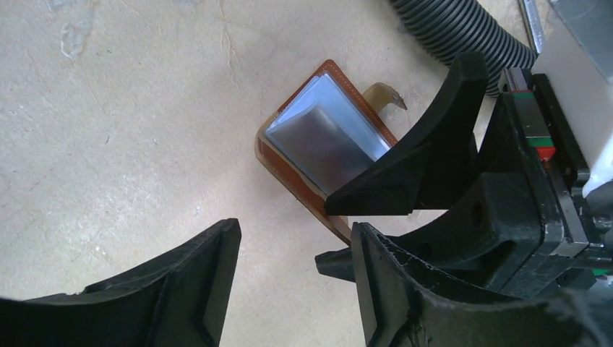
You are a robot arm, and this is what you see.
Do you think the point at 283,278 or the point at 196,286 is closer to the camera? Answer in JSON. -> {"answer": "point at 196,286"}
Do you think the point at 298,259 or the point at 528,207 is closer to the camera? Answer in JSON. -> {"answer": "point at 528,207"}
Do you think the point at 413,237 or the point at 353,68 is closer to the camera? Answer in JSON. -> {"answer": "point at 413,237"}
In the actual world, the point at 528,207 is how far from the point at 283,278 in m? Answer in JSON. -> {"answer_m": 0.216}
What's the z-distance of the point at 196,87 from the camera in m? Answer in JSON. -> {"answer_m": 0.219}
